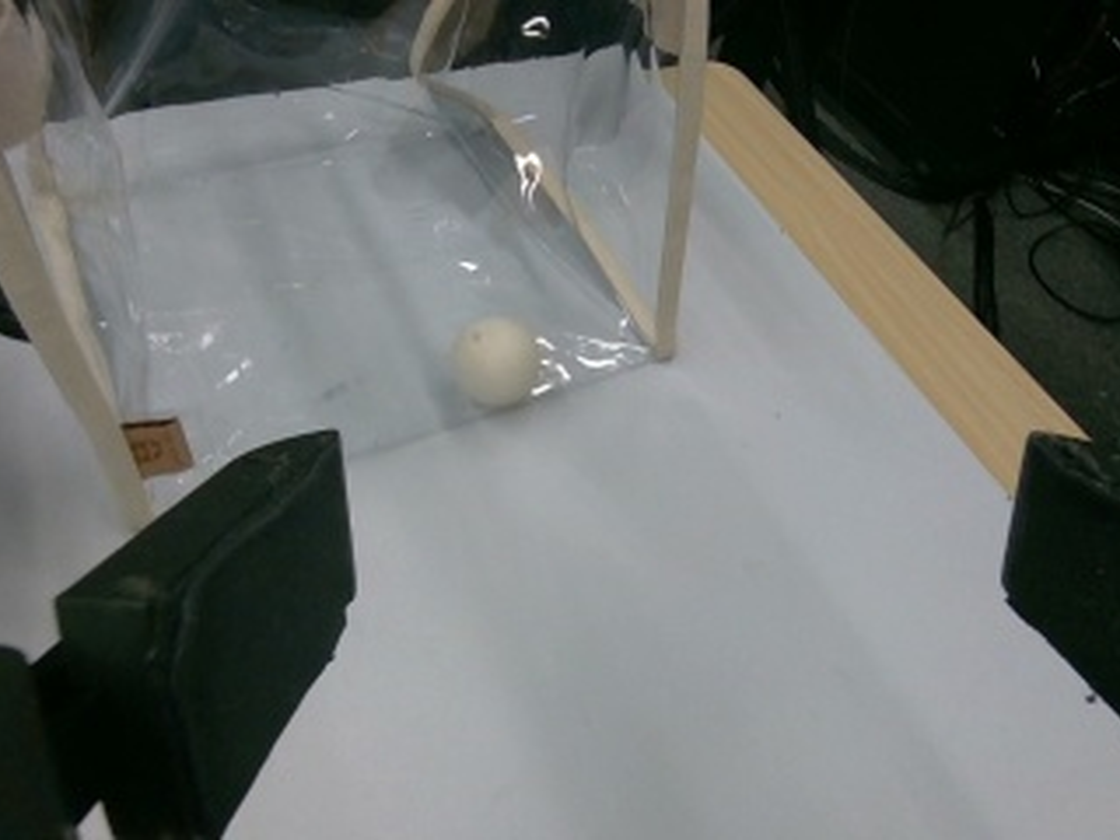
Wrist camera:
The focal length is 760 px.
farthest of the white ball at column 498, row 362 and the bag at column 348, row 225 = the bag
